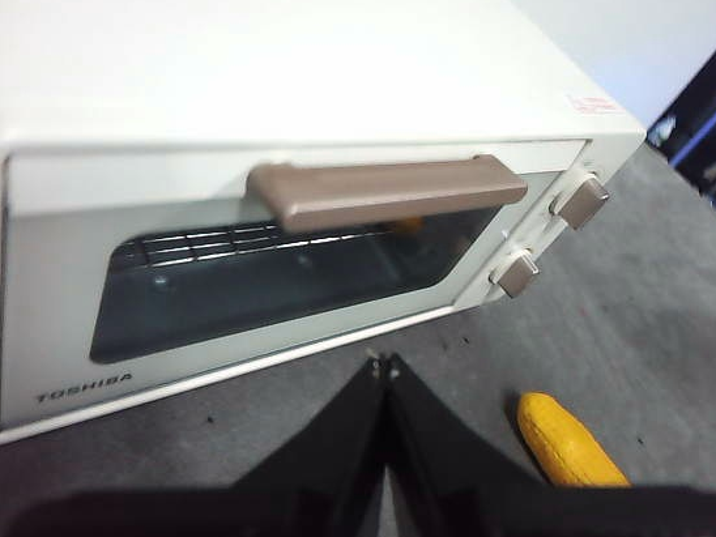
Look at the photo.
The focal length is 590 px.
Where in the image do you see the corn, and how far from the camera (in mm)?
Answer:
<570, 442>, 401 mm
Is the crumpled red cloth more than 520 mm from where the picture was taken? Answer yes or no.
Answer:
I don't see the crumpled red cloth anywhere in the frame.
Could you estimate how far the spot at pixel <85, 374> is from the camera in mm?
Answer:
273 mm
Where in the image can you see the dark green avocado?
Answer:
There isn't a dark green avocado in this view.
